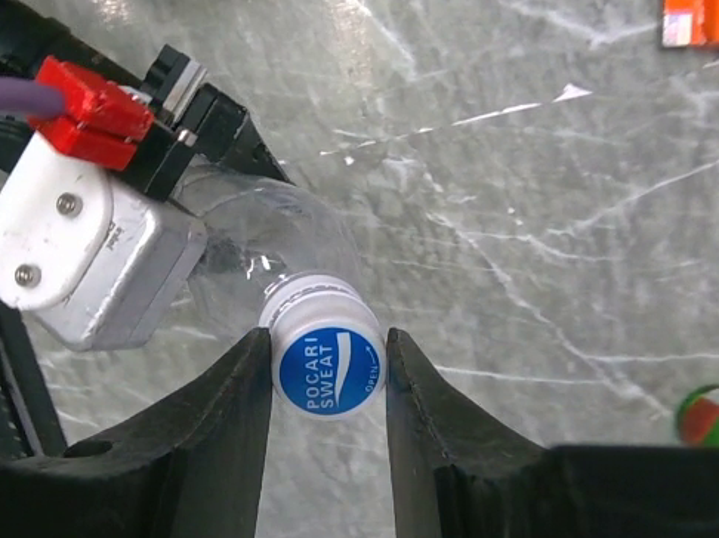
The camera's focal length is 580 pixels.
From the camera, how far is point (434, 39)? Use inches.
Its depth is about 15.5 in.
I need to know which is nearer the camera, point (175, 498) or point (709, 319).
Point (175, 498), I think.
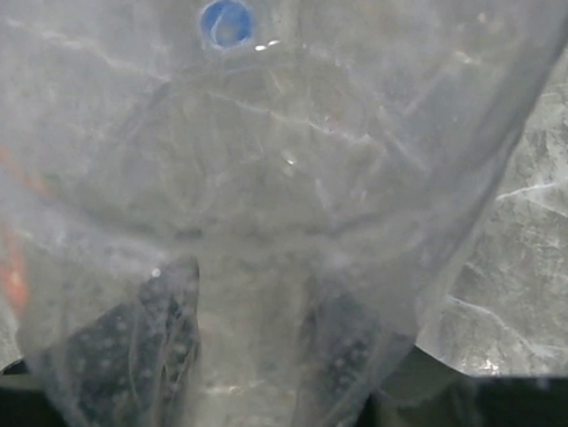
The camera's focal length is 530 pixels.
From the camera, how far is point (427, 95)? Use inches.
Its depth is about 10.1 in.
